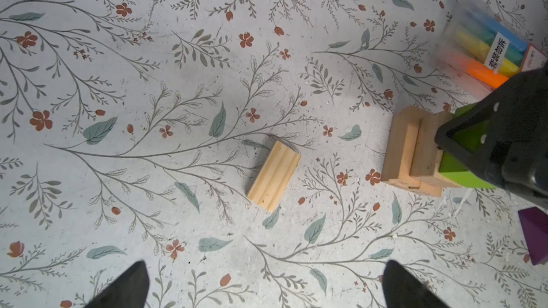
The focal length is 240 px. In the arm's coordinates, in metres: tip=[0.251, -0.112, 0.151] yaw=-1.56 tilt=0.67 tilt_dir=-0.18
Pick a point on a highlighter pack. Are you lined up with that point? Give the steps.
Highlighter pack: pixel (478, 46)
Spot straight below the gripper: (241, 225)
Gap right in the image ≈ 0.282 m
Gap up in the image ≈ 0.188 m
Image right, in the arm's axes = (cos(yaw), sin(yaw)) = (cos(-1.56), sin(-1.56)) = (0.011, -1.000)
Image up, in the arm's axes = (-sin(yaw), cos(yaw)) = (1.000, 0.011)
Move = gap right × image right + gap up × image up = 0.282 × (0.011, -1.000) + 0.188 × (1.000, 0.011) = (0.191, -0.280) m
New position = tip + move = (0.251, -0.112) + (0.191, -0.280) = (0.442, -0.392) m
Distance to move = √(0.191² + (-0.280)²) = 0.339 m
Lined up (within 0.02 m)? 0.339 ≥ 0.02, so no
